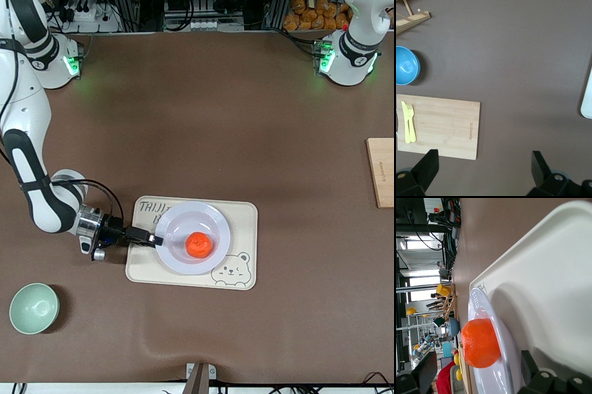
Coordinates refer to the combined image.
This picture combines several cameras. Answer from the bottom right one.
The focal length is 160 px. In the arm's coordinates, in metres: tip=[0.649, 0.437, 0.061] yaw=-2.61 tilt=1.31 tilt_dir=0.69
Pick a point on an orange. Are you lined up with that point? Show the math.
Orange: at (479, 342)
Spot straight below the gripper: (524, 345)
Error right in the image ≈ -0.051 m
Error up in the image ≈ -0.018 m
Image right, in the arm's axes = (cos(yaw), sin(yaw)) = (cos(-2.61), sin(-2.61)) = (-0.862, -0.507)
Image up, in the arm's axes = (-sin(yaw), cos(yaw)) = (0.507, -0.862)
Move = error right · image right + error up · image up = -0.051 · (-0.862, -0.507) + (-0.018) · (0.507, -0.862) = (0.035, 0.041) m
Target = tip + move = (0.649, 0.437) + (0.035, 0.041) = (0.684, 0.478) m
Distance to move = √(0.035² + 0.041²) = 0.054 m
Lined up (within 0.02 m)? 0.054 ≥ 0.02, so no
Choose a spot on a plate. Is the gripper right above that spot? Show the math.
Plate: at (499, 377)
Spot straight below the gripper: (524, 345)
Error right in the image ≈ -0.068 m
Error up in the image ≈ -0.102 m
Image right, in the arm's axes = (cos(yaw), sin(yaw)) = (cos(-2.61), sin(-2.61)) = (-0.862, -0.507)
Image up, in the arm's axes = (-sin(yaw), cos(yaw)) = (0.507, -0.862)
Move = error right · image right + error up · image up = -0.068 · (-0.862, -0.507) + (-0.102) · (0.507, -0.862) = (0.007, 0.122) m
Target = tip + move = (0.649, 0.437) + (0.007, 0.122) = (0.656, 0.559) m
Distance to move = √(0.007² + 0.122²) = 0.122 m
Lined up (within 0.02 m)? 0.122 ≥ 0.02, so no
